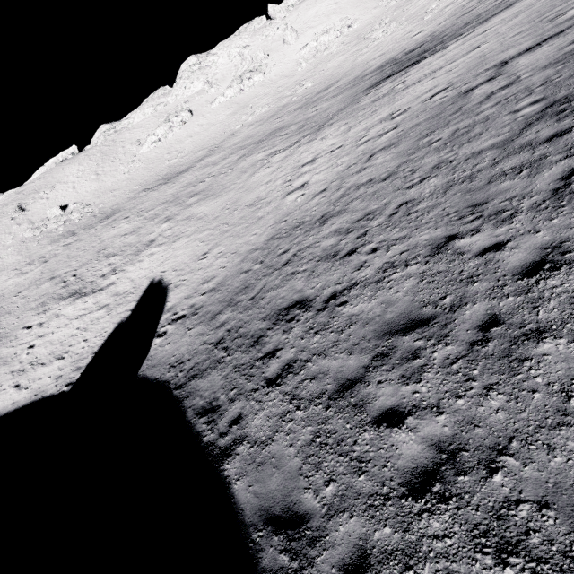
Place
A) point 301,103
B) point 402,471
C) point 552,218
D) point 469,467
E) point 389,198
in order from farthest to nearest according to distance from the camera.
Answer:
point 301,103, point 389,198, point 552,218, point 402,471, point 469,467

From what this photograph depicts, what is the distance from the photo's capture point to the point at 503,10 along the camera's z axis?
70.8 ft

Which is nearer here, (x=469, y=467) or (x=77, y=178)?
(x=469, y=467)

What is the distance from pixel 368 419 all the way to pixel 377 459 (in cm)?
69

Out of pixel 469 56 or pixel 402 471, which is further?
pixel 469 56

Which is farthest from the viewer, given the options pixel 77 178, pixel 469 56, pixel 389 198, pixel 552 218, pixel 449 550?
pixel 77 178

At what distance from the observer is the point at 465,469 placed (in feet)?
12.3

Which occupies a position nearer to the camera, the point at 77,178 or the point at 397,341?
the point at 397,341

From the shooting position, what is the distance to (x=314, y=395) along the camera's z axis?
6297mm

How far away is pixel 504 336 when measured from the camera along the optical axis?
4652 millimetres

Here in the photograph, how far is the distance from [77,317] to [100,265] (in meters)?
7.09

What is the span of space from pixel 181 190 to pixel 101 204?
21089mm

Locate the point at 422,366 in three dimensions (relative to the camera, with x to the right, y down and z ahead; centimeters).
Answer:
(245, 143, 518)

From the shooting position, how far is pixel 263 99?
4894 cm

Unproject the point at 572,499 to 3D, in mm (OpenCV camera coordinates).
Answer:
(3001, 2229, 3016)

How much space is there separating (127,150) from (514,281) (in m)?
65.8

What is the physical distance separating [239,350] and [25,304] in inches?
1133

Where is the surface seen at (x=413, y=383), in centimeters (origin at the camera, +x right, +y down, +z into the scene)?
(224, 170, 506)

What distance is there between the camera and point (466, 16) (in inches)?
1144

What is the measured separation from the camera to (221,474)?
628 cm

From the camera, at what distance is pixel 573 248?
497 cm

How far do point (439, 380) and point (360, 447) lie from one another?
175cm

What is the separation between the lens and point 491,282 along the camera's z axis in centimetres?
554
